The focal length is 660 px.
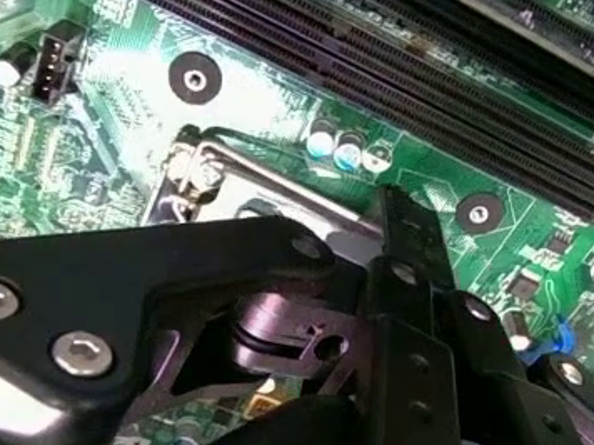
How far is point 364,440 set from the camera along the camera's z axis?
7.6cm

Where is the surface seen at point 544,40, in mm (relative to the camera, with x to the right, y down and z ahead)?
(43, -31, 113)

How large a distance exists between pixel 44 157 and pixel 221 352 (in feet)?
0.264

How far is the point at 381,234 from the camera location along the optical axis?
14.3 cm

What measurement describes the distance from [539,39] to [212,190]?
0.083 meters

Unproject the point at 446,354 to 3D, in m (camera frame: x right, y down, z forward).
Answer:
(0.023, 0.020, 0.097)

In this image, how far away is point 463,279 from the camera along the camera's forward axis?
173 millimetres

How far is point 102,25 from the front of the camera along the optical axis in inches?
5.87

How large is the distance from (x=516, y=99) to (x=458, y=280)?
5.1 cm

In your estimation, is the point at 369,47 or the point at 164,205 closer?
the point at 369,47

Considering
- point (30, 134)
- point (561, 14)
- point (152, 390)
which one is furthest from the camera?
point (30, 134)

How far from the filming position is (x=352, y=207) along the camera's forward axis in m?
0.165

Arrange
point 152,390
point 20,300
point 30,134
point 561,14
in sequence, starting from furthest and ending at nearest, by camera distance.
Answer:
1. point 30,134
2. point 561,14
3. point 152,390
4. point 20,300

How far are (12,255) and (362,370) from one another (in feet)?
0.157

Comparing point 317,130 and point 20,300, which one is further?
point 317,130

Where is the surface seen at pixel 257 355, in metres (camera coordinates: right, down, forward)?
(-0.007, 0.023, 0.113)

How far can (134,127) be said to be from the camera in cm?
16.0

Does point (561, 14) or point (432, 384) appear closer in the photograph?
point (432, 384)

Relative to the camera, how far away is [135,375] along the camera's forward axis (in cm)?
7.4

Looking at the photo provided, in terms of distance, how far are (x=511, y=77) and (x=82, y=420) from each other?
0.114 m

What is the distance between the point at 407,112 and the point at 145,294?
83mm

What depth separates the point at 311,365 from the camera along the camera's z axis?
11.7 centimetres

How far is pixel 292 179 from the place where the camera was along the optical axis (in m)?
0.163
